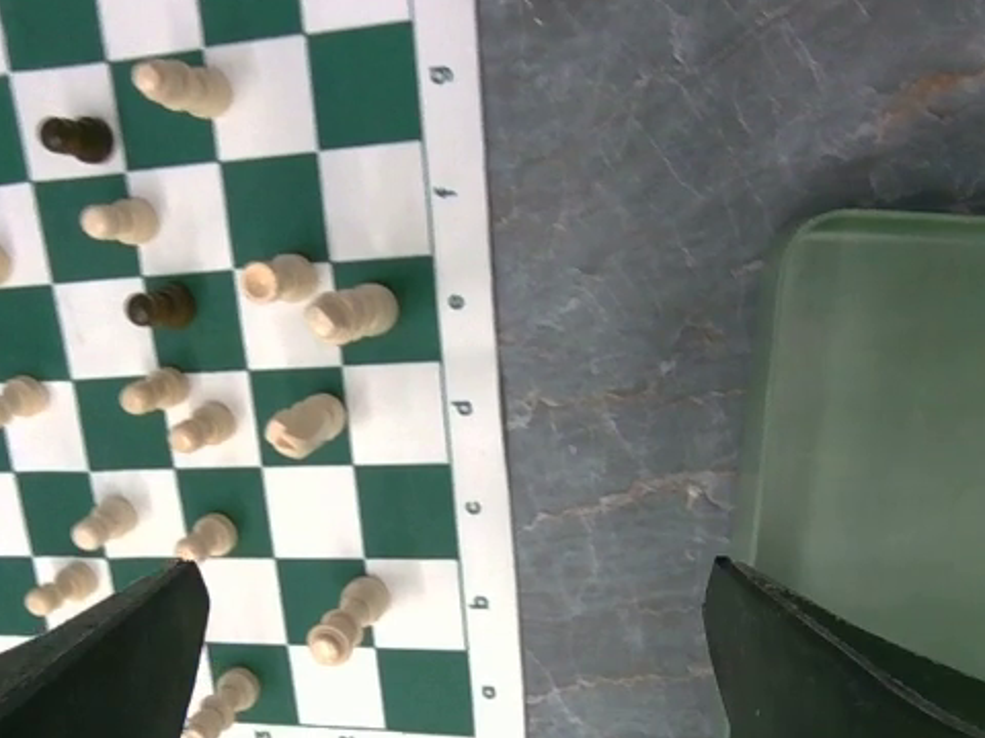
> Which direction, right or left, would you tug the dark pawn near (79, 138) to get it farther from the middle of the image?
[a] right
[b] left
[b] left
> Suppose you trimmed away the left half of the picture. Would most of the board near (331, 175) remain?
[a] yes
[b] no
[b] no
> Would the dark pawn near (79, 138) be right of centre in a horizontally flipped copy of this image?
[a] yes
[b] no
[a] yes
